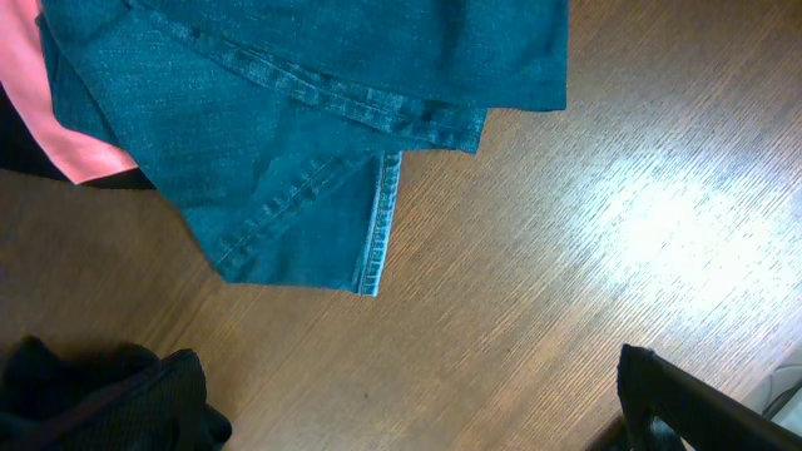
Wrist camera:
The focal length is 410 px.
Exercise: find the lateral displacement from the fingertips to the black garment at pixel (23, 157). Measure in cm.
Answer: left: 22
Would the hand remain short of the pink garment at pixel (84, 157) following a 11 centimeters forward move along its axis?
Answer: Yes
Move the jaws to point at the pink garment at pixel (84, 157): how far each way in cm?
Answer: left: 18 and up: 1
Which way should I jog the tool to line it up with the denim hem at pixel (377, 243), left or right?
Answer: left
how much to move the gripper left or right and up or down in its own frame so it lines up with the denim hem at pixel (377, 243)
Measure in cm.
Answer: left: 1 and down: 6
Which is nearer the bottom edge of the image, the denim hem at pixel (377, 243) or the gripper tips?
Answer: The gripper tips
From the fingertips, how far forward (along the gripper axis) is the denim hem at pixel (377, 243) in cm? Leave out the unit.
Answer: 18
